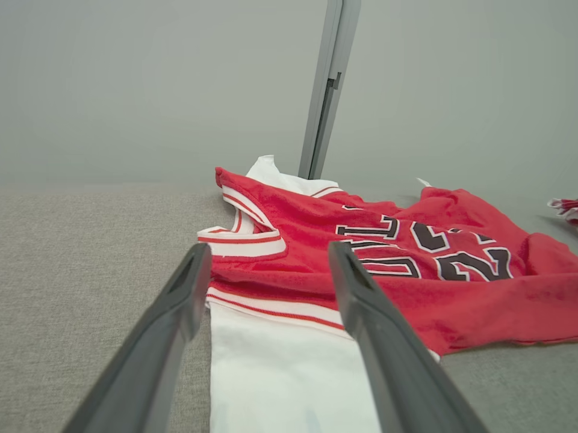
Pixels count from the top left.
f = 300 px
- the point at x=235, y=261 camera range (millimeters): 216
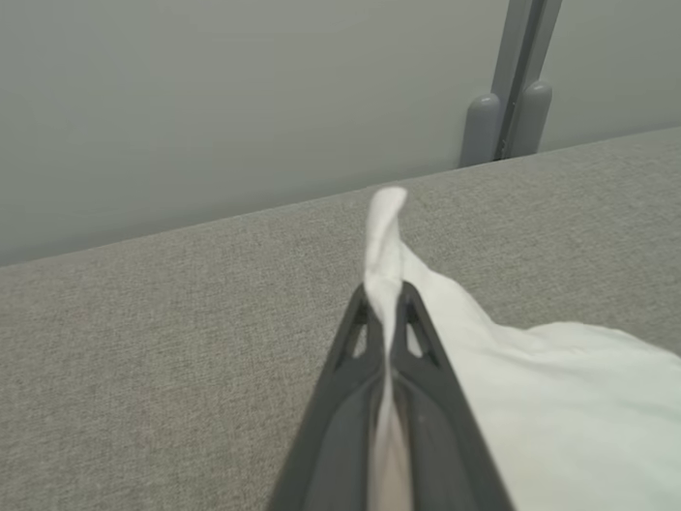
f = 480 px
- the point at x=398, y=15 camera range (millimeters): 423
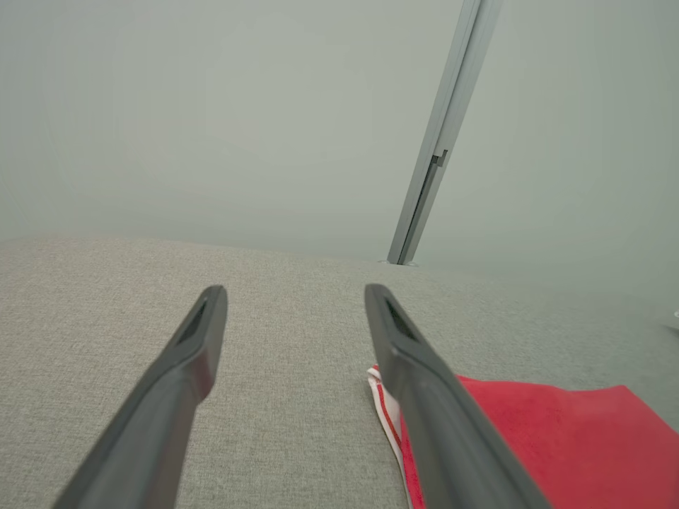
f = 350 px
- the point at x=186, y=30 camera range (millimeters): 557
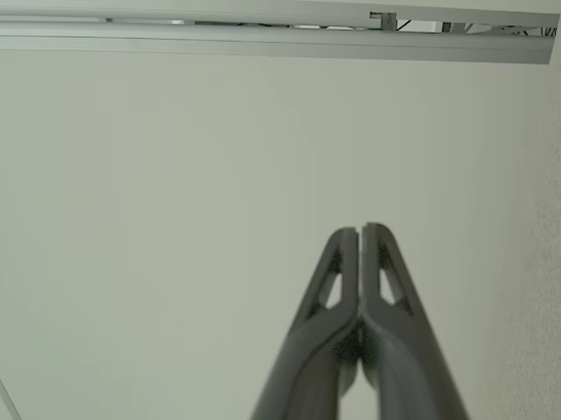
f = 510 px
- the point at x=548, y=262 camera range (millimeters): 342
